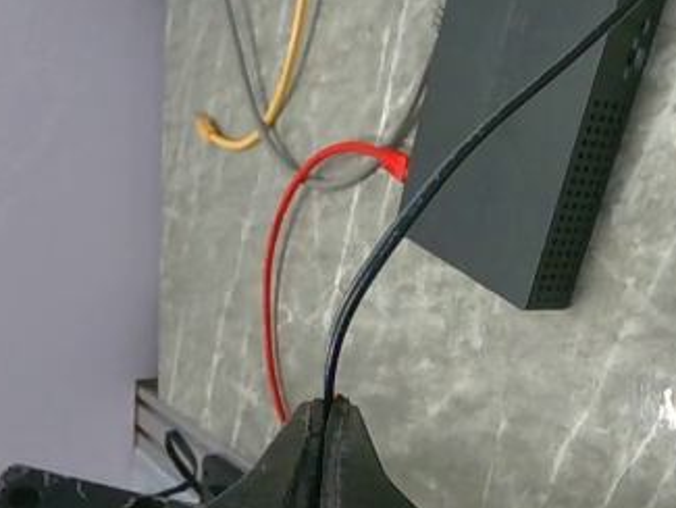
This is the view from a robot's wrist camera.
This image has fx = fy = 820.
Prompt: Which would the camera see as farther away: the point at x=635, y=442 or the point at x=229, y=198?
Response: point at x=229, y=198

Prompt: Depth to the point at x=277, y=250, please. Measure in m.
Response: 0.570

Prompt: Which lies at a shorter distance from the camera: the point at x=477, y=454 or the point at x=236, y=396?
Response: point at x=477, y=454

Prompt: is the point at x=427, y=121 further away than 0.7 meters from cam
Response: no

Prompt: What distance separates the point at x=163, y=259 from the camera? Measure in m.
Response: 0.770

